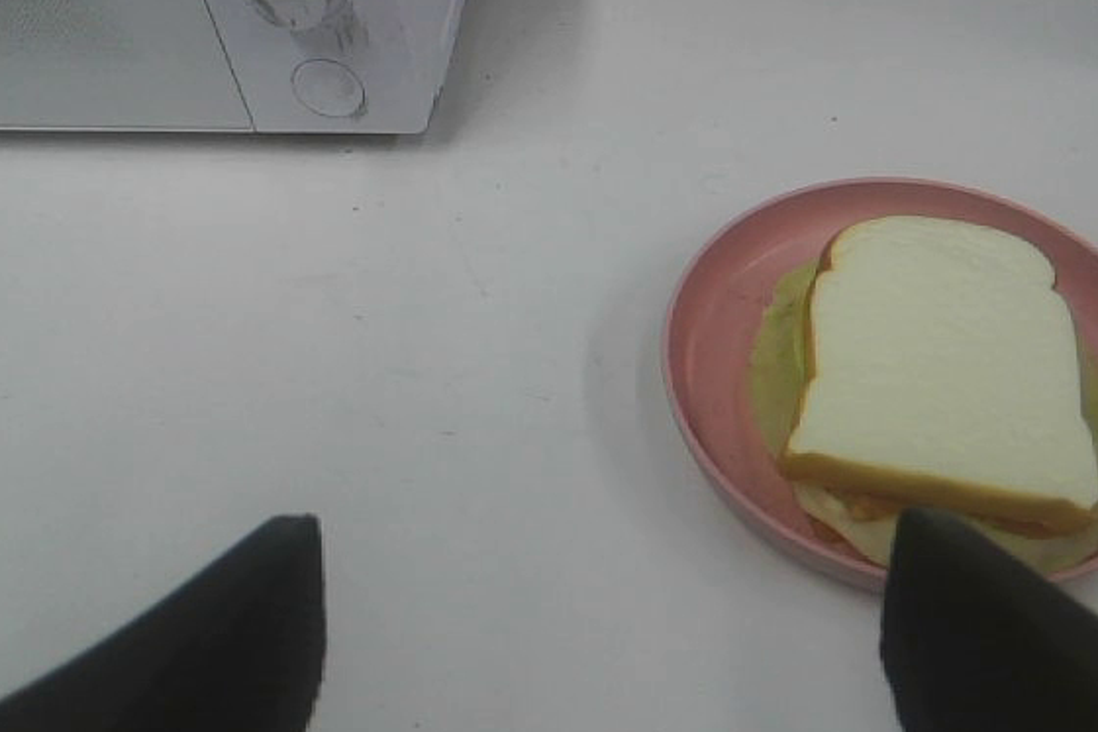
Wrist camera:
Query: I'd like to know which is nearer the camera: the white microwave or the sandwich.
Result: the sandwich
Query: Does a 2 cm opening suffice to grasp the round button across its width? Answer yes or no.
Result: no
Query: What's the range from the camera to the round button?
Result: 49.9 cm
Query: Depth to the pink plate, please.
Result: 44.2 cm
